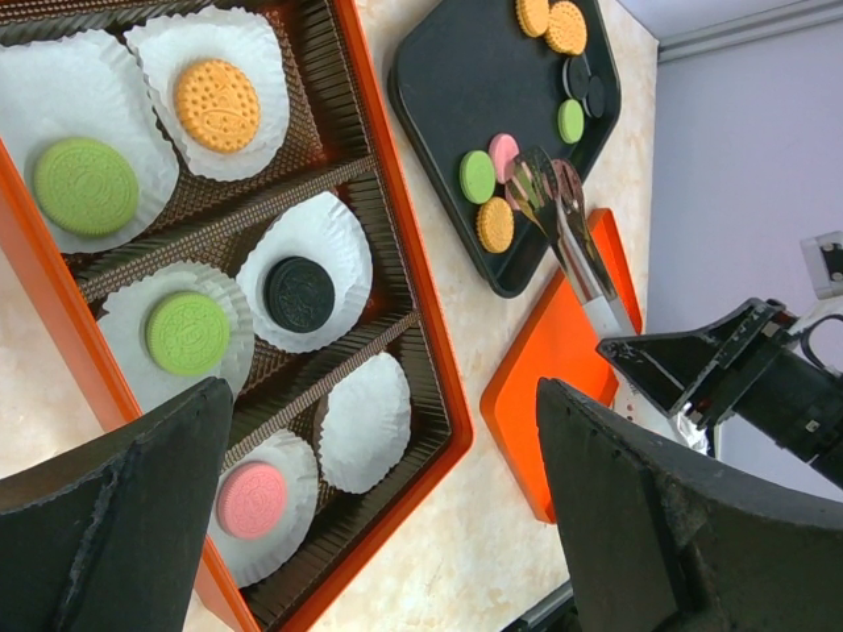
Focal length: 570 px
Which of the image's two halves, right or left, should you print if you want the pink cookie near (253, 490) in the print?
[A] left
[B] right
[A] left
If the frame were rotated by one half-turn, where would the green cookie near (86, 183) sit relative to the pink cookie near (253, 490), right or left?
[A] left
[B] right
[B] right
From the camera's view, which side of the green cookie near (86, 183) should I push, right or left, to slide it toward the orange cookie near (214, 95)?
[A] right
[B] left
[B] left
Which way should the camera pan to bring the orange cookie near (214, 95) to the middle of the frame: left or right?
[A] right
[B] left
[B] left
